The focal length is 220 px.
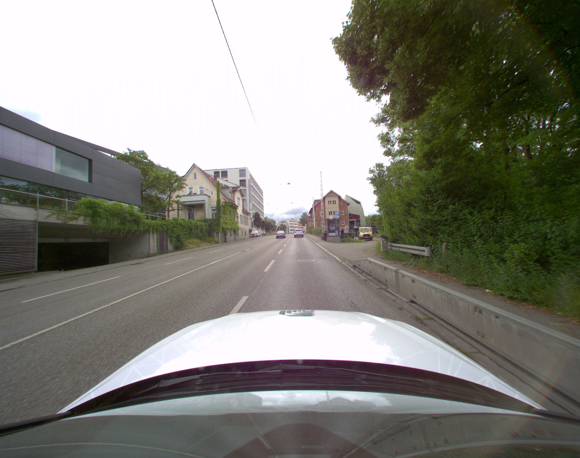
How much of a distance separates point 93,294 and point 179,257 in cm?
1001

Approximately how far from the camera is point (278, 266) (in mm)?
9086

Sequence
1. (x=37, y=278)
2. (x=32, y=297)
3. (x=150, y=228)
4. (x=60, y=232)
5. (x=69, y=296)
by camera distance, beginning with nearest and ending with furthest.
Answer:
(x=69, y=296), (x=32, y=297), (x=37, y=278), (x=60, y=232), (x=150, y=228)

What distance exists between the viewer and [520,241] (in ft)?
16.1

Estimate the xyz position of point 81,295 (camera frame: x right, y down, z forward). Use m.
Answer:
(-5.66, 1.80, 5.78)

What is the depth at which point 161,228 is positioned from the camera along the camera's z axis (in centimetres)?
2100

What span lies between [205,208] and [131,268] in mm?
25021

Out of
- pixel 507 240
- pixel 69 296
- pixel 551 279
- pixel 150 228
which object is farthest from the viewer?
pixel 150 228

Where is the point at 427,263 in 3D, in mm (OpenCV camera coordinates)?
(4642, 1222, 7535)

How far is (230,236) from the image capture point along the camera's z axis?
38248 millimetres

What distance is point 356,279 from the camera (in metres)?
6.69

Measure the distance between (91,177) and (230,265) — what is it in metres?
19.3

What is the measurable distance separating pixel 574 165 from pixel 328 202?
6752 cm

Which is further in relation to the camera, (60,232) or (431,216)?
(60,232)

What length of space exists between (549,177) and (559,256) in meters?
2.52

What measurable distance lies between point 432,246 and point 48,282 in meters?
15.4

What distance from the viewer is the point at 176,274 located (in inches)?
314

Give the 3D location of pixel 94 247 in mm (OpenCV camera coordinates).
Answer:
(-23448, 2329, 25437)

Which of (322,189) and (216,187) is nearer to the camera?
(322,189)

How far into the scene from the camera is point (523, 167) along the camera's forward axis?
20.2 ft

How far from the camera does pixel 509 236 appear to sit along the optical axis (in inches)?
233

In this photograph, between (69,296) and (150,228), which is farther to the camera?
(150,228)

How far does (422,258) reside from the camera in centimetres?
755
